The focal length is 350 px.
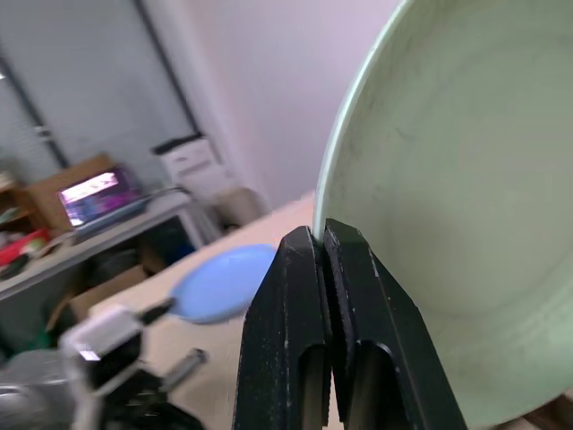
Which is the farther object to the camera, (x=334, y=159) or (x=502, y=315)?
(x=502, y=315)

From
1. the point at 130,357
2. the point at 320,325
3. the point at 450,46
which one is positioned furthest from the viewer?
the point at 130,357

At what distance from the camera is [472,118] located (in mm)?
116

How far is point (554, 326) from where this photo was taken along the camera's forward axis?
14.5cm

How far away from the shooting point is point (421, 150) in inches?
4.52

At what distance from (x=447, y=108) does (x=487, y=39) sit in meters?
0.02

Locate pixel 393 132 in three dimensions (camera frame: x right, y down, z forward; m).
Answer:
(0.034, -0.025, 0.109)

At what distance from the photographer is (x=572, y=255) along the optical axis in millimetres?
141

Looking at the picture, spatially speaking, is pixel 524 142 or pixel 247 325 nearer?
pixel 247 325

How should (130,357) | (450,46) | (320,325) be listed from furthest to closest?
(130,357) > (450,46) > (320,325)

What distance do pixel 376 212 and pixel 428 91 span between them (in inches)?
1.60

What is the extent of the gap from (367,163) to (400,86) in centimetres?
2.4

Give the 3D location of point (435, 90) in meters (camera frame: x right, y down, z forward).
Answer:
(0.048, -0.039, 0.110)

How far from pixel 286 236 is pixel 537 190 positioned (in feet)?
0.34

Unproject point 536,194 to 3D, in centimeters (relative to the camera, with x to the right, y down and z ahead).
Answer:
(9.3, -0.7, 12.8)

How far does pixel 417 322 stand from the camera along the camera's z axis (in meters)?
0.06

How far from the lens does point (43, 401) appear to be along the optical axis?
0.926 ft

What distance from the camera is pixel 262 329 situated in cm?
6.3

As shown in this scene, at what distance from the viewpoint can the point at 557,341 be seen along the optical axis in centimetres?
14.4

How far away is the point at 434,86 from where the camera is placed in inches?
4.29

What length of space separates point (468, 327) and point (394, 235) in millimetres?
56

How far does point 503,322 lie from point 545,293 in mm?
23

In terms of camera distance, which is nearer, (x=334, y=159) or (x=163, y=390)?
(x=334, y=159)
